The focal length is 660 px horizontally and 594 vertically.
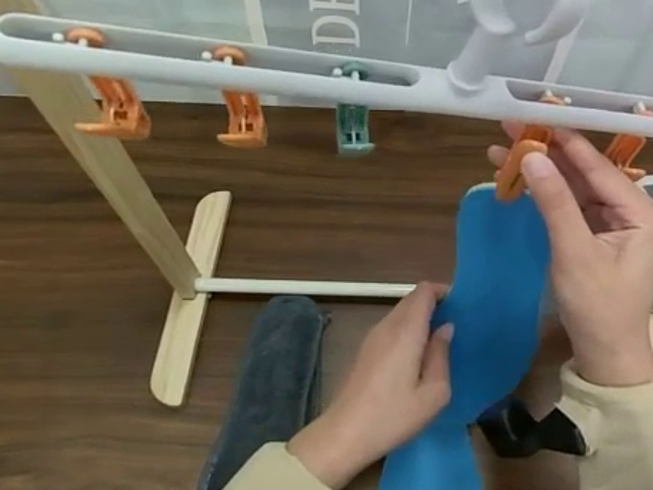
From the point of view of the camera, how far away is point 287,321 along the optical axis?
608 mm

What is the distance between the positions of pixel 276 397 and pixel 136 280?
0.189 m

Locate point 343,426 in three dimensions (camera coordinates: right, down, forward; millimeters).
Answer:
(12, 112, 404)

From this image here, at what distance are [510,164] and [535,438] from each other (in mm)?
158

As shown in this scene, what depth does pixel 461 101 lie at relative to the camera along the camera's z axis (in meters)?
0.285

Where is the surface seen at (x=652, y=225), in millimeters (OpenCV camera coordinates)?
(159, -9, 306)

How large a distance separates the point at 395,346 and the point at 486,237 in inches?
3.70

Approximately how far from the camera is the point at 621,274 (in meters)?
0.307

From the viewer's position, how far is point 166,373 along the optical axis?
1.949ft

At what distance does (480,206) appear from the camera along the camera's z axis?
374 millimetres

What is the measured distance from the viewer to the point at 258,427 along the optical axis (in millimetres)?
568

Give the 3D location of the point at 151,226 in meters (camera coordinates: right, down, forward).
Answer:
(-0.121, -0.017, 0.490)

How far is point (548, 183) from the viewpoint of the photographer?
30.9 cm

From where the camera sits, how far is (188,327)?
61.7 centimetres

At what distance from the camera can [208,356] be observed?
61.4 cm
